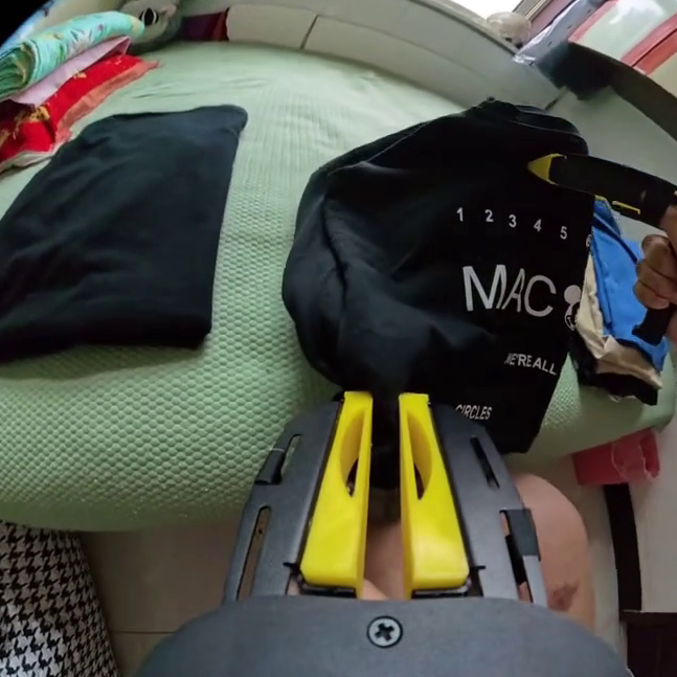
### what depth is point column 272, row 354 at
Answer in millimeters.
It's 292 millimeters away.

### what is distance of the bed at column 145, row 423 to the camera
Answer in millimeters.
I'd say 231 millimeters.

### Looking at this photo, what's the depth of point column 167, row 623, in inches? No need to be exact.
It's about 17 inches away.

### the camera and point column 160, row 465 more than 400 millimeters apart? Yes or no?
no

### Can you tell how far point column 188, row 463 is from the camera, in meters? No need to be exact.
0.23 meters.

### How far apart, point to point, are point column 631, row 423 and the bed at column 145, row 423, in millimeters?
Looks like 972 millimeters.

